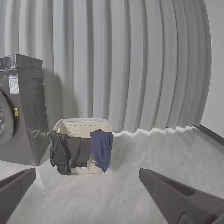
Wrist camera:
Q: If I'm looking through this camera, how far away is the basket at 83,129 (inches)?
A: 34.8
Q: Looking at this photo, what's the depth of the surface at 161,84 (inches)?
A: 52.5
Q: distance camera the surface at 76,51
Use inches.
A: 40.2
Q: The surface at 132,75 — depth (inches)?
A: 48.3
Q: Tell me the distance from the viewpoint to the surface at 105,211. Use inches.
A: 19.9
